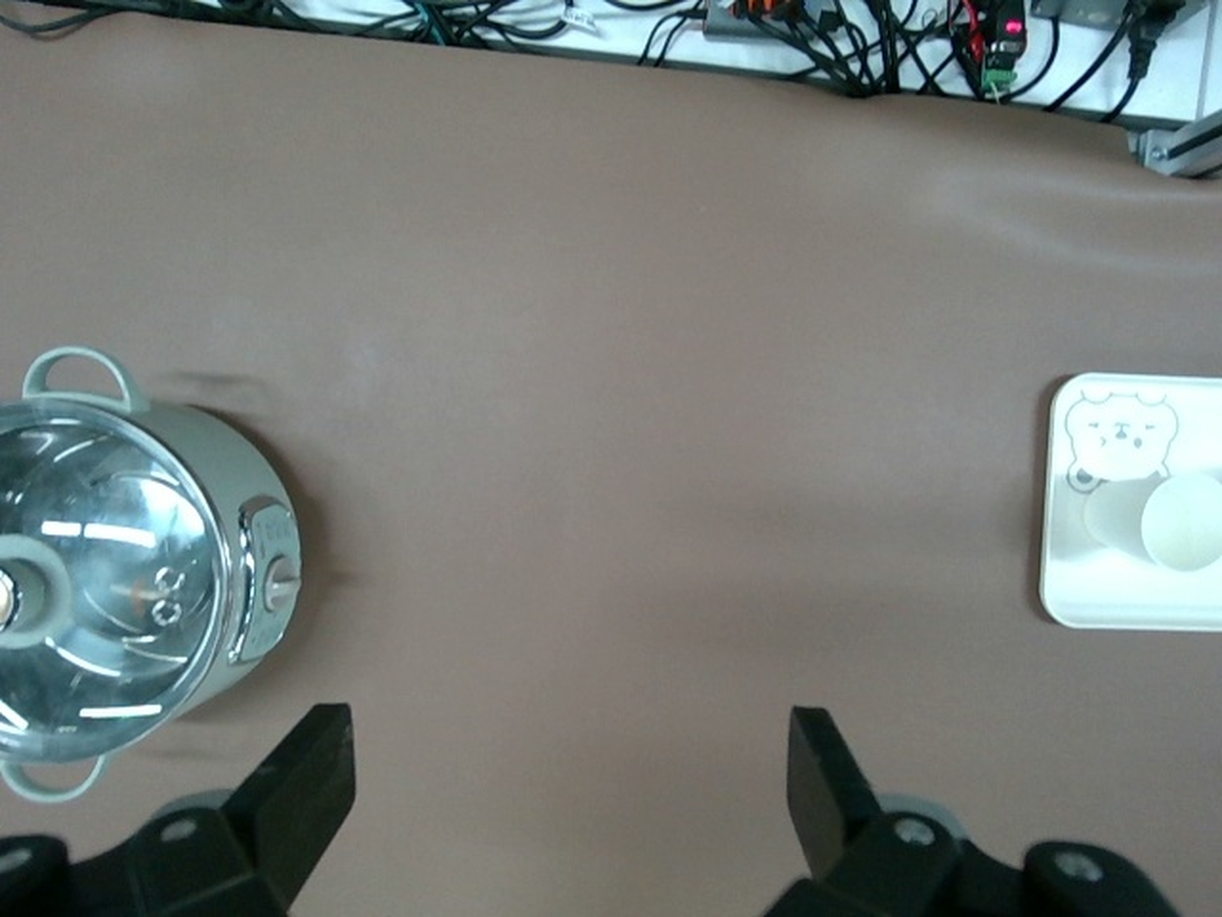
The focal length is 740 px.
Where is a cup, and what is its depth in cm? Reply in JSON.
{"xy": [1165, 520], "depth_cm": 56.4}
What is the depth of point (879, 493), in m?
0.64
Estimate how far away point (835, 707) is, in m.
0.64
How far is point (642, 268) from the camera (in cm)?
62.5
